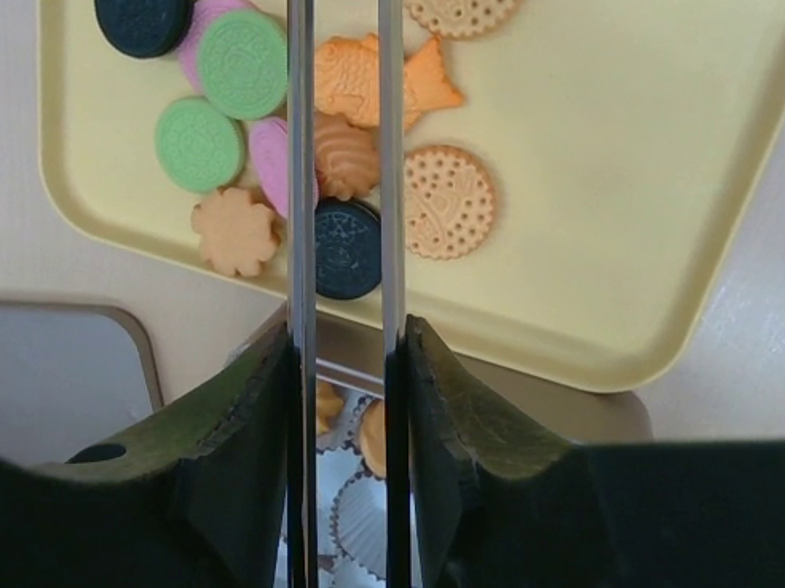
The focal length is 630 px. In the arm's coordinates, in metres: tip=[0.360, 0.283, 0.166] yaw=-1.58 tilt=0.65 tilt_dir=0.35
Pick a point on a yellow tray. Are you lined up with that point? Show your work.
Yellow tray: at (690, 185)
Spot straight below the gripper: (439, 219)
Gap right in the image ≈ 0.098 m
Gap up in the image ≈ 0.017 m
Image right, in the arm's axes = (cos(yaw), sin(yaw)) = (cos(-1.58), sin(-1.58)) = (-0.009, -1.000)
Image up, in the arm's axes = (-sin(yaw), cos(yaw)) = (1.000, -0.009)
Move = gap right * image right + gap up * image up = 0.098 * (-0.009, -1.000) + 0.017 * (1.000, -0.009) = (0.016, -0.098) m
Goal = tip + move = (0.360, 0.283) + (0.016, -0.098) = (0.376, 0.185) m
Distance to move = sqrt(0.016^2 + (-0.098)^2) = 0.099 m
Lined up (within 0.02 m)? 0.099 >= 0.02, so no
